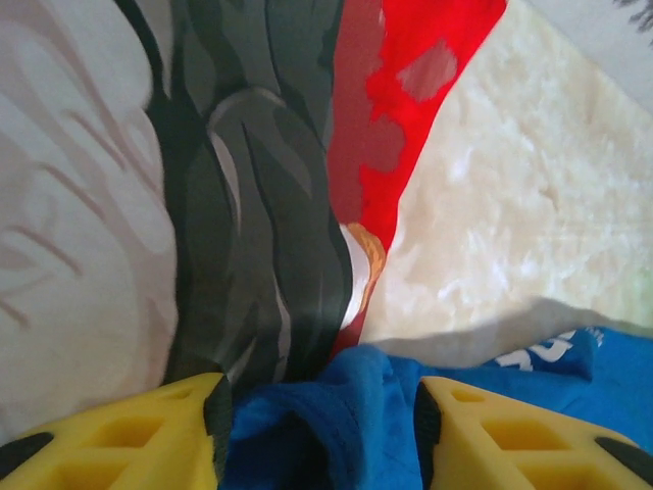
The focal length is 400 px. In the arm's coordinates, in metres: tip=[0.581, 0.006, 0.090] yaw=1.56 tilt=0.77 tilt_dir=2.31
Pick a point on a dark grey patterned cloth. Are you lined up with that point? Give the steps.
Dark grey patterned cloth: at (256, 203)
Spot straight below the gripper: (303, 385)
Offset right in the picture: about -0.015 m
Offset up in the picture: about 0.044 m
Picture right, in the arm's axes = (cos(yaw), sin(yaw)) = (cos(1.56), sin(1.56)) = (0.011, 1.000)
Picture up, in the arm's axes = (-sin(yaw), cos(yaw)) = (-1.000, 0.011)
Move = offset right * picture right + offset up * picture up = -0.015 * (0.011, 1.000) + 0.044 * (-1.000, 0.011) = (-0.044, -0.015) m
Goal = tip + move = (0.581, 0.006) + (-0.044, -0.015) = (0.537, -0.009) m
Distance to move = sqrt((-0.044)^2 + (-0.015)^2) = 0.046 m
Lined up (within 0.02 m)? 0.046 >= 0.02, so no
